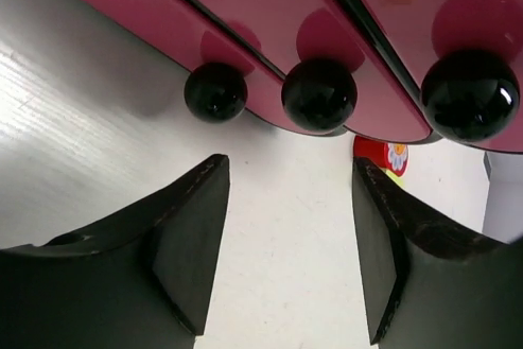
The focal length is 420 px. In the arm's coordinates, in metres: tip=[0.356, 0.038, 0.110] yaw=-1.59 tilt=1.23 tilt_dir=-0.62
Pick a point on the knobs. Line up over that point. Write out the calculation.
Knobs: pixel (318, 93)
Going straight down, the gripper lands at: (124, 152)
Gap right in the image ≈ 0.015 m
Gap up in the image ≈ 0.026 m
Image right, in the arm's axes = (cos(yaw), sin(yaw)) = (cos(-1.59), sin(-1.59)) = (-0.019, -1.000)
Image up, in the arm's axes = (-sin(yaw), cos(yaw)) = (1.000, -0.019)
Move = gap right × image right + gap up × image up = 0.015 × (-0.019, -1.000) + 0.026 × (1.000, -0.019) = (0.026, -0.015) m
Goal = tip + move = (0.356, 0.038) + (0.026, -0.015) = (0.382, 0.023) m
Length of the move = √(0.026² + (-0.015)²) = 0.030 m
Lined up before the move (within 0.02 m)? 0.030 ≥ 0.02, so no
